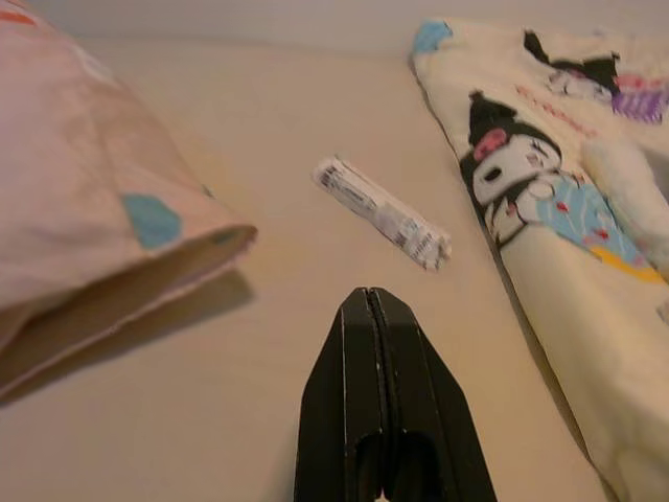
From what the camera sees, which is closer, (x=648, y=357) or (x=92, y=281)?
(x=92, y=281)

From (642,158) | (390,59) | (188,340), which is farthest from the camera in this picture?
(390,59)

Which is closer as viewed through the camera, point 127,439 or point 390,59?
point 127,439

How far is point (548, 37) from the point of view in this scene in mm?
791

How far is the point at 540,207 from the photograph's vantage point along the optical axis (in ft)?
1.09

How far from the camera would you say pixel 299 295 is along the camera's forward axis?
285 mm

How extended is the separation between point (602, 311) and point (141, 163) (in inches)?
10.92

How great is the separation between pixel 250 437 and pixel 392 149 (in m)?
0.36

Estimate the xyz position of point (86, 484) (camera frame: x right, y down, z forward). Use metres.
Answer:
(-0.114, 0.109, 0.188)

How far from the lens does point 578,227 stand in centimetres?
31.8

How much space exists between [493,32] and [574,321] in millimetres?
688

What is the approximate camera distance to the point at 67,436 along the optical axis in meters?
0.20

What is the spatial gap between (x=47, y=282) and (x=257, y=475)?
0.13m

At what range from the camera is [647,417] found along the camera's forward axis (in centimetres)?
20.5

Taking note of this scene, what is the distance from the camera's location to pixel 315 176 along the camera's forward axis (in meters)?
0.41

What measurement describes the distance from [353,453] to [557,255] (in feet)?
0.91

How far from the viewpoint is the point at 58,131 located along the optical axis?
19.9 centimetres

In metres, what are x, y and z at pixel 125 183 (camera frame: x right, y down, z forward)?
(-0.101, -0.028, 0.198)

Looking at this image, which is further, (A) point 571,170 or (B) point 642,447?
(A) point 571,170

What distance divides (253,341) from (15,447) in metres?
0.12

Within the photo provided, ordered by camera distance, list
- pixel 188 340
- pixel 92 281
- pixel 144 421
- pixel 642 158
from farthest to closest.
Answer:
pixel 642 158
pixel 188 340
pixel 144 421
pixel 92 281

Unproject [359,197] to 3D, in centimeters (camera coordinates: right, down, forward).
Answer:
(1.8, -4.1, 37.8)

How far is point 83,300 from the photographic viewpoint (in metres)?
0.20
